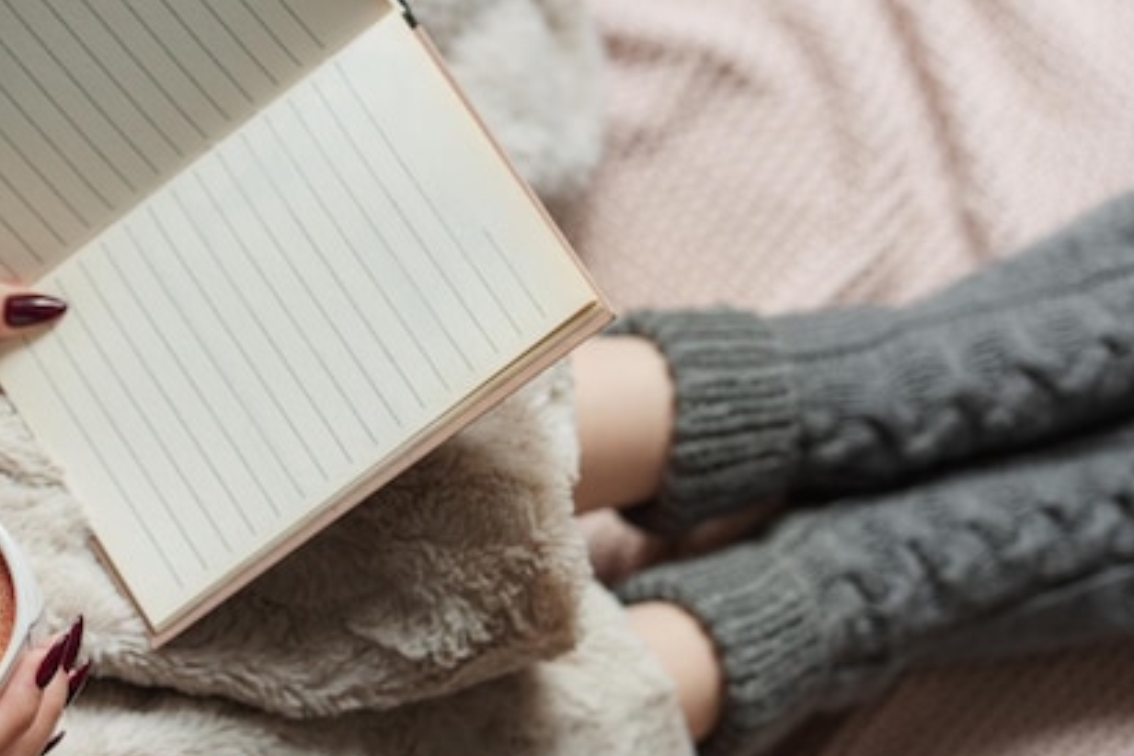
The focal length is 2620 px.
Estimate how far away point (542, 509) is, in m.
0.965
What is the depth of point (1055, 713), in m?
1.207
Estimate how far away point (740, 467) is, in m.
1.149
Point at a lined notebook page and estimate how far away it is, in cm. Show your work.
Location: (288, 321)
Endpoints: (84, 503), (486, 144)
Apparent size = √((486 - 84)² + (503 - 144)²) = 539 px
Actual size ≈ 19.0 cm
Depth = focal length · actual size / apparent size = 2620 · 19.0 / 539 = 92.4 cm
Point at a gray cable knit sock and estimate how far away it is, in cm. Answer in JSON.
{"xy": [986, 351], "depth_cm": 117.0}
